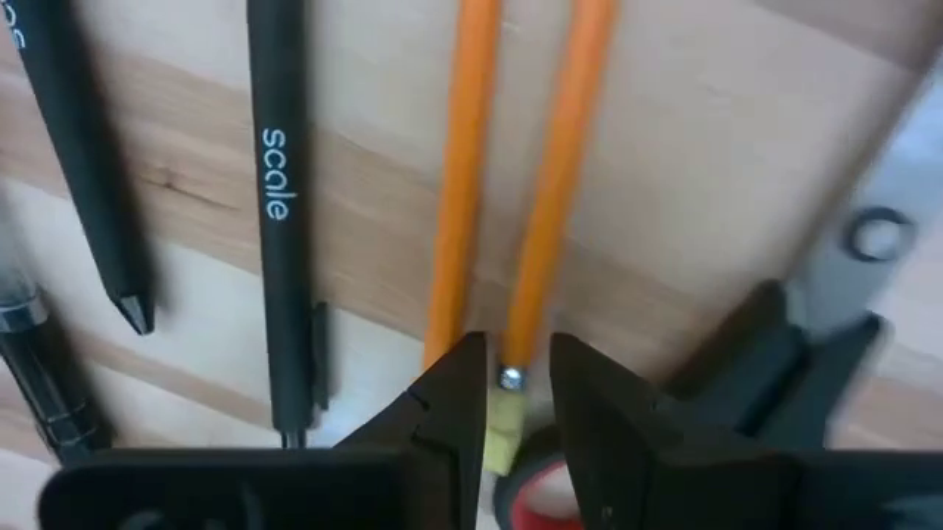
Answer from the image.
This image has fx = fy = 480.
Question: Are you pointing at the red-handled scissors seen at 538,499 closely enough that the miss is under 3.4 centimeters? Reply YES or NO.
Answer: NO

